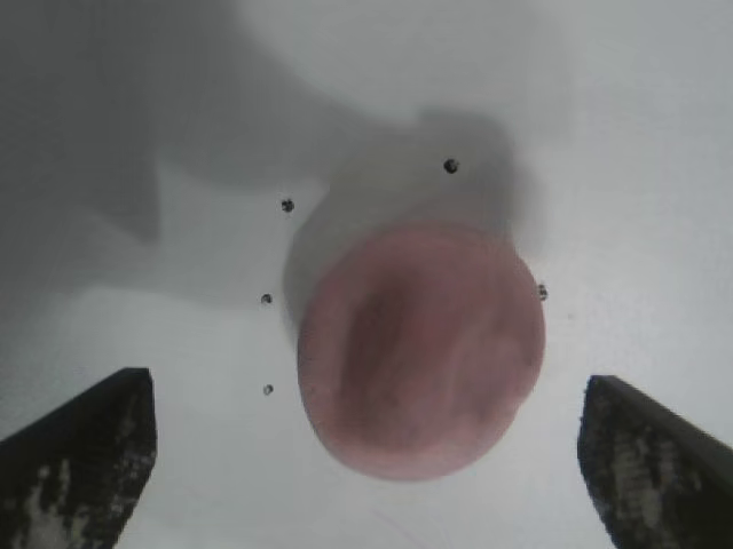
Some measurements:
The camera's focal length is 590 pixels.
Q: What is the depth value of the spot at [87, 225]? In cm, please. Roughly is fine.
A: Roughly 18 cm from the viewpoint.
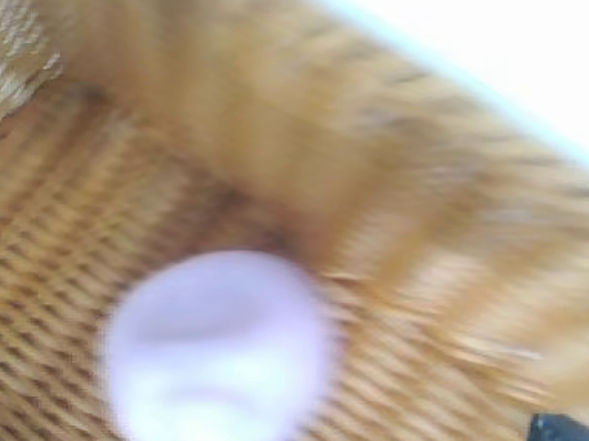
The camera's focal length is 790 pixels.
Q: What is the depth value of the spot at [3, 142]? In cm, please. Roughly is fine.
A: Roughly 25 cm from the viewpoint.
